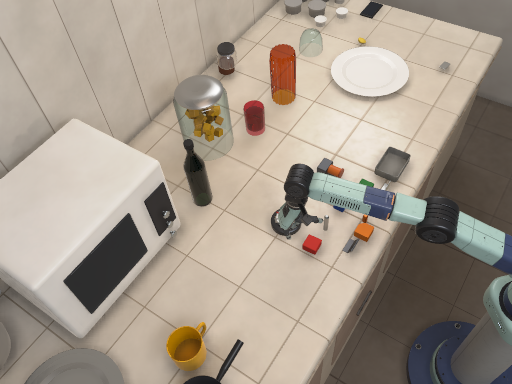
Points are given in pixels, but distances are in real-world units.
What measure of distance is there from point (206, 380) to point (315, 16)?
181.8 cm

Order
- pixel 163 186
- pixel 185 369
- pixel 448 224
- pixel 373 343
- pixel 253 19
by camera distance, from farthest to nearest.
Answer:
pixel 253 19
pixel 373 343
pixel 163 186
pixel 185 369
pixel 448 224

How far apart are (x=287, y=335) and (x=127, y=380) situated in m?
0.489

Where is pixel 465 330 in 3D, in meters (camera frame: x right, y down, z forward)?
(0.953, 0.630, 2.187)

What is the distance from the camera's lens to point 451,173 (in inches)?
109.47

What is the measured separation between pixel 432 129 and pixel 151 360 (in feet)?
4.447

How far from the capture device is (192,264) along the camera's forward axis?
162.7cm

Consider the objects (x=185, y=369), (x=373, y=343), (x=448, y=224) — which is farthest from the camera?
(x=373, y=343)

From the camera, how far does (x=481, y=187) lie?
2708 mm

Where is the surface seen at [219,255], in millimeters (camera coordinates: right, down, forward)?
(-125, 217, 1641)

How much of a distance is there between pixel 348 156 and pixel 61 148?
1033 mm

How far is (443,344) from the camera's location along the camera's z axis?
6.769ft

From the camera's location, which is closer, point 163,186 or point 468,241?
point 468,241

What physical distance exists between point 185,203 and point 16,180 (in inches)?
22.77

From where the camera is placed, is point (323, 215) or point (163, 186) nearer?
point (163, 186)

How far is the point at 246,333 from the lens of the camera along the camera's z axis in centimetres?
147.1

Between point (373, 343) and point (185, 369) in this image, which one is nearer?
point (185, 369)

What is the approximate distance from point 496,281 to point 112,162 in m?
1.256

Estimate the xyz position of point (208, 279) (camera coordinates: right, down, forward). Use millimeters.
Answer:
(-157, 289, 1589)

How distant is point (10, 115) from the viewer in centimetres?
147.5

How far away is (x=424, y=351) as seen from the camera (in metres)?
2.143

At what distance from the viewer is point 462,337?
6.810ft

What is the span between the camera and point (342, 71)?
84.56 inches
